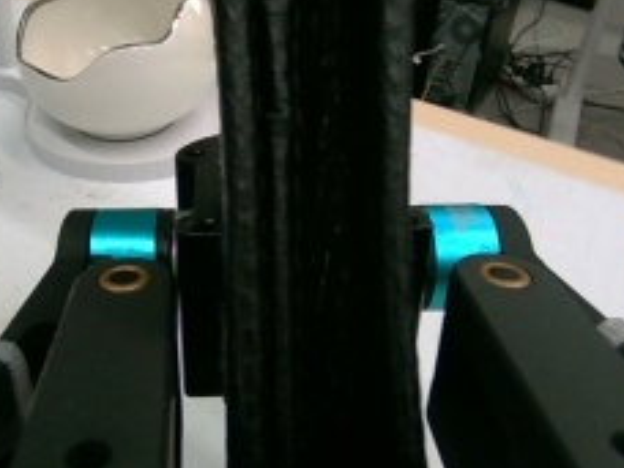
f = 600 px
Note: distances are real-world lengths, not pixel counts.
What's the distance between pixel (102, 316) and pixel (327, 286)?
1.1in

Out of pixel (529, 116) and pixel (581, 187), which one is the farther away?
pixel (529, 116)

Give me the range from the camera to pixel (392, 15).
2.7in

